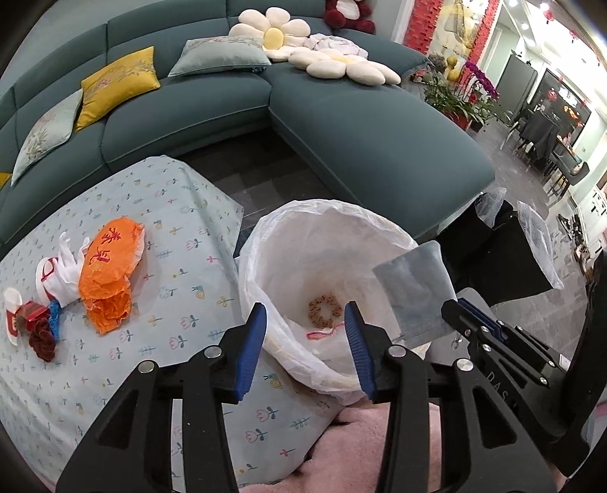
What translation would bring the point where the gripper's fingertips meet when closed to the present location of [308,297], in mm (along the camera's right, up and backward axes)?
(9, -73, -359)

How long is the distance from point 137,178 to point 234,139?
2.900ft

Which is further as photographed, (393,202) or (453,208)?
(453,208)

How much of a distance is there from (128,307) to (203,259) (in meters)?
0.124

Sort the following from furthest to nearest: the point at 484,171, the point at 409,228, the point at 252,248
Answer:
the point at 484,171, the point at 409,228, the point at 252,248

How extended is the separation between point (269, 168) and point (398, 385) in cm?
107.8

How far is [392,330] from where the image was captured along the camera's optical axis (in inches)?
13.33

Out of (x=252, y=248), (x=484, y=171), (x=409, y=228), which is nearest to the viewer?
(x=252, y=248)

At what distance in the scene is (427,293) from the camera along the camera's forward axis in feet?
0.598

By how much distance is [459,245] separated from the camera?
0.800 m

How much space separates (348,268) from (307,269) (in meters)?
0.077

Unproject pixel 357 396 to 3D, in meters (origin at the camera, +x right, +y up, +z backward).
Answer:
(0.071, -0.198, -0.260)

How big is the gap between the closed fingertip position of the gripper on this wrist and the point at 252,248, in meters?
0.144

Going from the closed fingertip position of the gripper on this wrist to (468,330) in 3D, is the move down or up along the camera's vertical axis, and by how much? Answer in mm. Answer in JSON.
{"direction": "down", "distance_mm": 25}

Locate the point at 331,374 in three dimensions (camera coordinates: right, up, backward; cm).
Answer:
(2.6, -12.7, -20.6)

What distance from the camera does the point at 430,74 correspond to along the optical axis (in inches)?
44.81

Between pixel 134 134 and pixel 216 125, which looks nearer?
pixel 134 134

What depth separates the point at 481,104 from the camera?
1.554m

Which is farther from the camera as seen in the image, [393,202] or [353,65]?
[353,65]

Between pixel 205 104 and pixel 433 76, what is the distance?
1543 millimetres

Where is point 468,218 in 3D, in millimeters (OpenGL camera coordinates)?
(626, 110, -730)

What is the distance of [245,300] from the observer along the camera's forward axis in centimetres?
23.3

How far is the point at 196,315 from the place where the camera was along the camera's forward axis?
0.247 meters

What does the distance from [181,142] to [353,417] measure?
94.2 cm

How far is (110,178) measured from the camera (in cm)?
35.1

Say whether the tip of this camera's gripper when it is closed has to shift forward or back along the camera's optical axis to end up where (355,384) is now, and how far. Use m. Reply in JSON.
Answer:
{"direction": "forward", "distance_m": 0.072}

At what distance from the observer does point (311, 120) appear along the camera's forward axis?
647 mm
